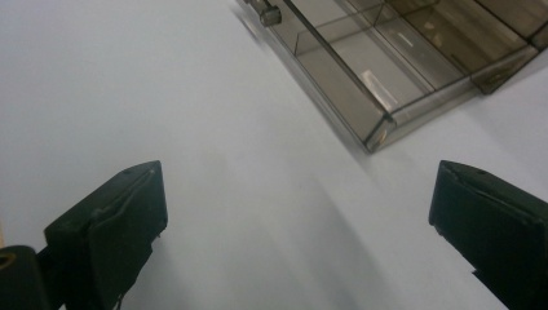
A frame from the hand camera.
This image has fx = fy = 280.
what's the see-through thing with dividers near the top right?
a clear compartment box
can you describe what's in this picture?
a smoky see-through box with dividers sits on a white surface, with two dark gripper fingers at the left and right edges.
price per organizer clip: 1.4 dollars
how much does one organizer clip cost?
one organizer clip costs 1.4 dollars.
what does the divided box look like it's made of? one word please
plastic
Now find how far the spot at pixel 322,279 is from the spot at 388,71. Tell me briefly.
About 135 millimetres apart.
